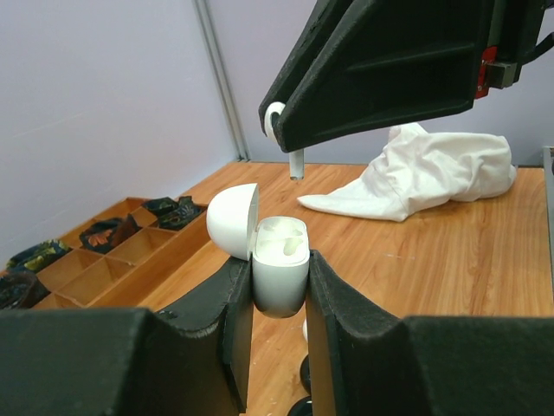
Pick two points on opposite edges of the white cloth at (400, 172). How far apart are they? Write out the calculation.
Physical size ≈ 33.6 cm
Endpoints: (299, 200), (508, 144)
Size in pixels = √((508 − 299)² + (200 − 144)²) = 216 px
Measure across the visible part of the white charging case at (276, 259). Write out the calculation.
Physical size ≈ 4.8 cm
Endpoints: (229, 188), (303, 300)
Size in pixels = √((303 − 229)² + (300 − 188)²) = 134 px
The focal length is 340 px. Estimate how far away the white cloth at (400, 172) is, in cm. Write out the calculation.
Distance from the camera = focal length × physical size / size in pixels = 340 × 33.6 / 216 = 52.9 cm
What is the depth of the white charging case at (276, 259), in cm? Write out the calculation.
Distance from the camera = focal length × physical size / size in pixels = 340 × 4.8 / 134 = 12.2 cm
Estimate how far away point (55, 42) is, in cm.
59.2
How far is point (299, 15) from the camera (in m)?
0.738
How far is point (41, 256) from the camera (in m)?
0.523
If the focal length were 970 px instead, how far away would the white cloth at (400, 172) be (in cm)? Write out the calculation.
Distance from the camera = focal length × physical size / size in pixels = 970 × 33.6 / 216 = 150.9 cm
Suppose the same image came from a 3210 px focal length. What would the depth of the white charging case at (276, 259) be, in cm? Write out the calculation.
Distance from the camera = focal length × physical size / size in pixels = 3210 × 4.8 / 134 = 115.0 cm
